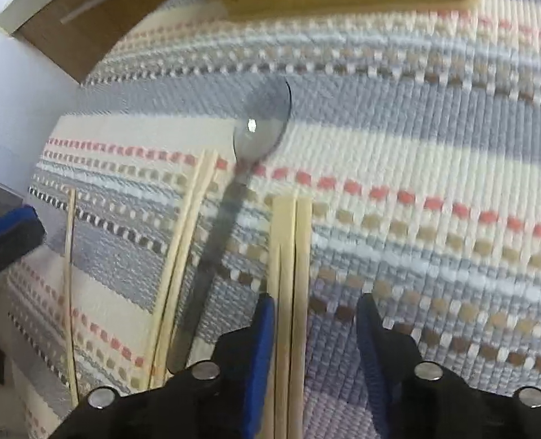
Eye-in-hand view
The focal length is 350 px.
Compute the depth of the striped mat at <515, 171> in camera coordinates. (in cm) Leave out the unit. 12.6
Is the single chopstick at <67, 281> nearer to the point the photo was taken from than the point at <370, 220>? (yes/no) No.
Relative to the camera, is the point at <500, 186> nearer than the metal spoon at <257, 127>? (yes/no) Yes.
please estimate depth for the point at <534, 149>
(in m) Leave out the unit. 0.124
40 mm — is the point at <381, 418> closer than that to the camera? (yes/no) No.
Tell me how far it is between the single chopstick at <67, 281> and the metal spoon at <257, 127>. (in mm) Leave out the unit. 184
